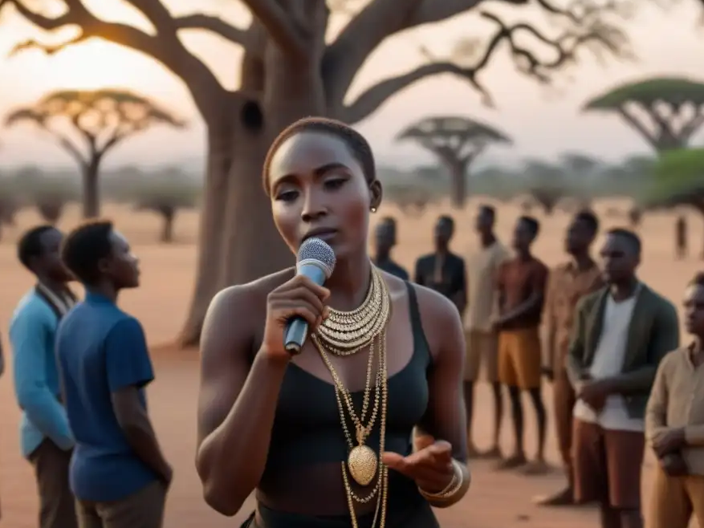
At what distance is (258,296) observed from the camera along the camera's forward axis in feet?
7.74

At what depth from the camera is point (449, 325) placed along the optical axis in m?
2.52

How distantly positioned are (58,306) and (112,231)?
0.79 metres

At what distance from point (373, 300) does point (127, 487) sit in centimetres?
197

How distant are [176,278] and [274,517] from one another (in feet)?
79.4

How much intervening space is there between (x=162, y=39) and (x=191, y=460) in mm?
7080

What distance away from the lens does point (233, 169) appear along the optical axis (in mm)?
14211

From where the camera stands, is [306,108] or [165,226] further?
[165,226]

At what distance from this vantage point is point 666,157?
3752 centimetres

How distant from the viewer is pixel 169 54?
14138 millimetres

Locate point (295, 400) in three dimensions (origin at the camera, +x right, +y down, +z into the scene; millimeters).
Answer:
(-103, 248, 2268)

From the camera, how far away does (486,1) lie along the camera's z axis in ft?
50.5

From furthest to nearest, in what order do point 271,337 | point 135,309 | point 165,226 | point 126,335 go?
point 165,226
point 135,309
point 126,335
point 271,337

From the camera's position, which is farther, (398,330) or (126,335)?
(126,335)

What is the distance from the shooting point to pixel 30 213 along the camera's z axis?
2842 inches

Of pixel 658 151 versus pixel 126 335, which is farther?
pixel 658 151

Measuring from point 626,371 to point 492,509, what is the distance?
1805 millimetres

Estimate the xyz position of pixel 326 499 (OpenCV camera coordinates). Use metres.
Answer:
(-0.05, 0.43, 2.29)

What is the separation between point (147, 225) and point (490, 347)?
5292cm

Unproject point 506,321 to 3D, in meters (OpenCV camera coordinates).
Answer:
(1.00, 0.37, 8.05)

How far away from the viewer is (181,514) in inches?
268

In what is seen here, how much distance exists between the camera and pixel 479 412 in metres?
10.2

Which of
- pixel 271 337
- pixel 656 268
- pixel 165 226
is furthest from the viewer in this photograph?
pixel 165 226
